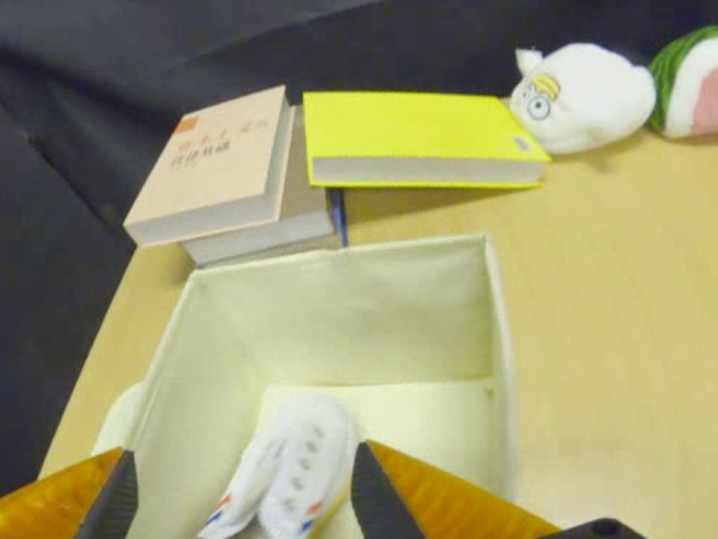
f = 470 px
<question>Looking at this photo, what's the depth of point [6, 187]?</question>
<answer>It's about 69.7 centimetres away.</answer>
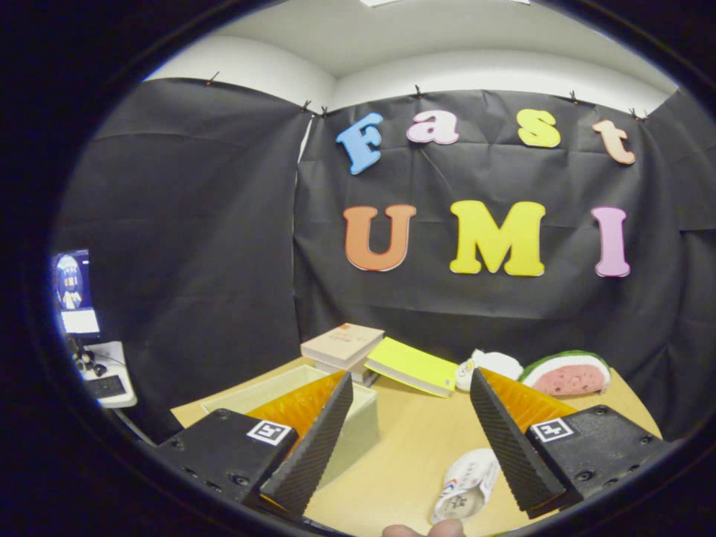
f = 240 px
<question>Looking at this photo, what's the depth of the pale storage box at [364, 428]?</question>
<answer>It's about 34.3 centimetres away.</answer>
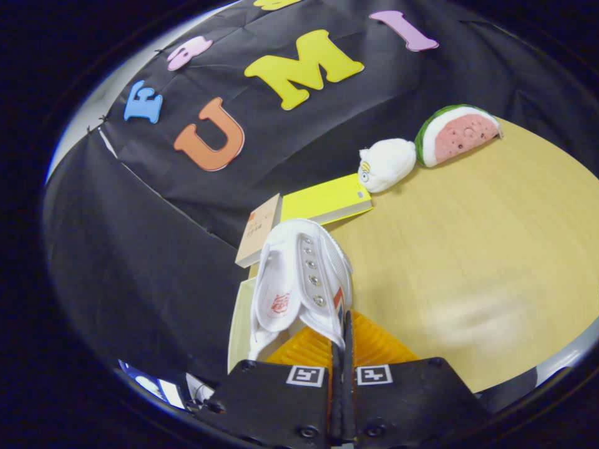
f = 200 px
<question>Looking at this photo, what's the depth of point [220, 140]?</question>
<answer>It's about 74.2 centimetres away.</answer>
